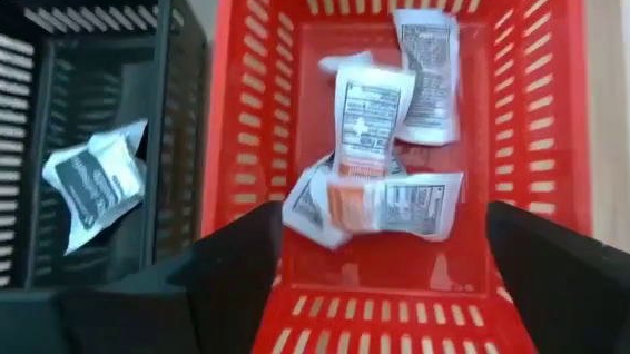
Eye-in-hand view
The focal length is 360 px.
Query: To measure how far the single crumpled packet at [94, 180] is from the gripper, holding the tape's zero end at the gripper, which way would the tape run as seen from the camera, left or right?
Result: Left
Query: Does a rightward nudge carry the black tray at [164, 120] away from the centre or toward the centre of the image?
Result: Toward the centre
